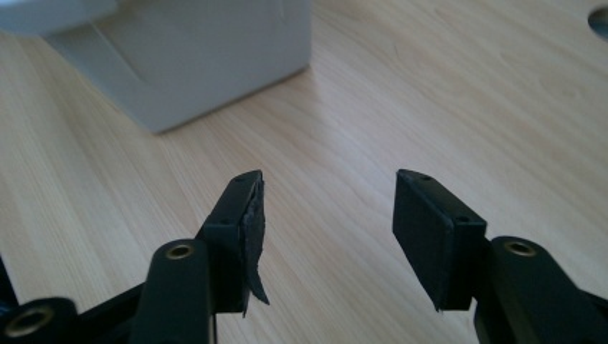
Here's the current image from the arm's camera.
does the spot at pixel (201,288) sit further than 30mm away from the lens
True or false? true
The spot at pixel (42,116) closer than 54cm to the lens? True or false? true
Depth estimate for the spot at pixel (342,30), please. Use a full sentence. Measured from the camera, the spot at pixel (342,30) is 29.9cm away.
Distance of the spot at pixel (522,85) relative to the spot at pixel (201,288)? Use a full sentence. A string stretched from the spot at pixel (201,288) to the spot at pixel (522,85) would measure 30.1cm.
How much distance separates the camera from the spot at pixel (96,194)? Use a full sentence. In camera coordinates, the spot at pixel (96,194) has a depth of 24.2cm.
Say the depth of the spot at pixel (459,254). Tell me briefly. The spot at pixel (459,254) is at a depth of 7.0cm.
